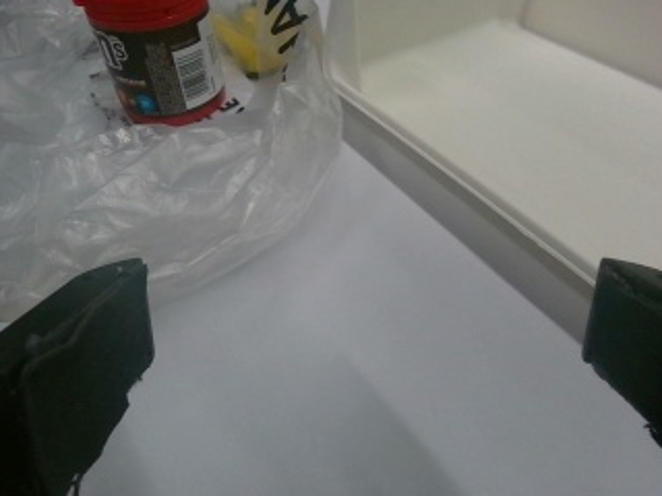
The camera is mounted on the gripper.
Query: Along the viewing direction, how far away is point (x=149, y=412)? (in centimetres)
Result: around 15.7 cm
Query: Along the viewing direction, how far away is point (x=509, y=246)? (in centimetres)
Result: around 20.0 cm
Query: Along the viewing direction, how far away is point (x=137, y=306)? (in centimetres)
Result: around 8.0 cm
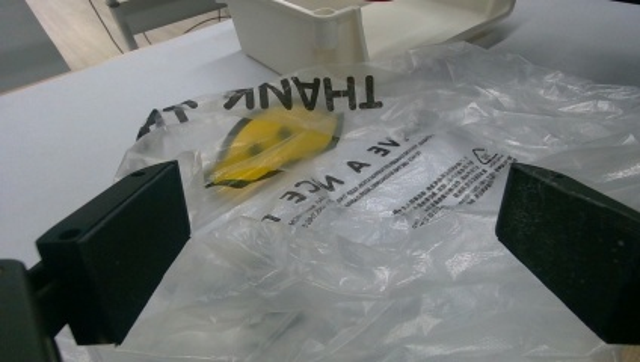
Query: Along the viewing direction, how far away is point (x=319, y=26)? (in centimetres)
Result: around 23.7 cm
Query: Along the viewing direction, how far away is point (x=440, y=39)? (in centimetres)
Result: around 36.8 cm
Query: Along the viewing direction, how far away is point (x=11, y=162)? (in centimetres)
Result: around 26.1 cm
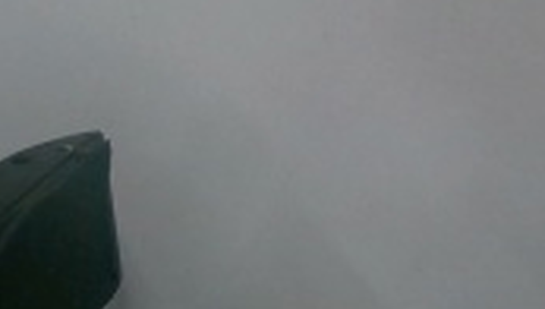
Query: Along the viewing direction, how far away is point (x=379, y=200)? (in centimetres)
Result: around 11.8 cm
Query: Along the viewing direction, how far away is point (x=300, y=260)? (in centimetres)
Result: around 11.7 cm
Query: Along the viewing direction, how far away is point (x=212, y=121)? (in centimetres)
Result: around 13.0 cm
